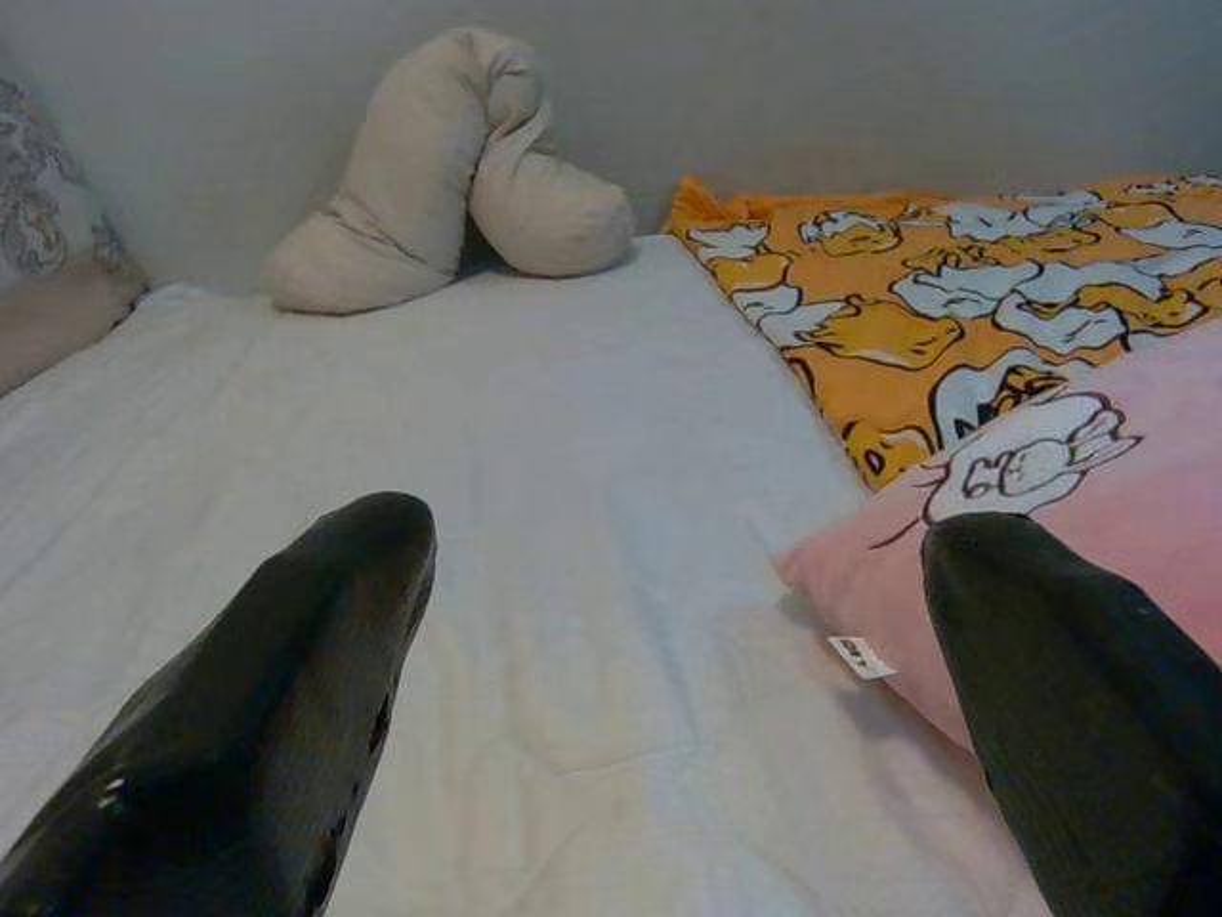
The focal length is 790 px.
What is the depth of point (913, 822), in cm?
28.9
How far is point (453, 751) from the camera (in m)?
0.339
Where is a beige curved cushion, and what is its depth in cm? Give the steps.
Location: (451, 172)
Edge pixels: (416, 50), (454, 276)
Apparent size = √((454 - 416)² + (276 - 50)²) = 229 px
True size ≈ 26.5 cm
Depth = focal length · true size / apparent size = 790 · 26.5 / 229 = 91.4 cm
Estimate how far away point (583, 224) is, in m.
0.954
